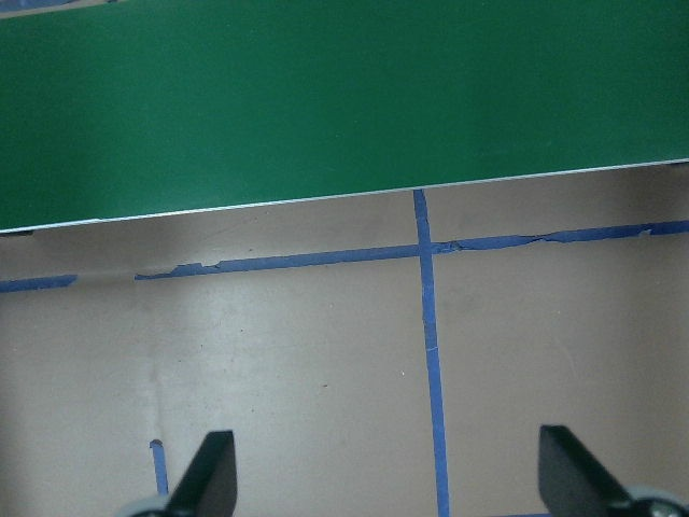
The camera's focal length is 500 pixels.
The surface at (85,58) has a depth from the camera of 0.35 meters.
The camera sees the surface at (438,219) at a depth of 0.41 meters.
The surface at (476,336) has a depth from the camera of 0.42 meters.
From where the picture was taken, the surface at (470,173) is about 0.34 meters away.
The camera is separated from the surface at (231,302) by 0.42 meters.
The surface at (241,488) is at a depth of 0.44 meters.
The camera's distance to the surface at (150,472) comes out to 0.44 meters.
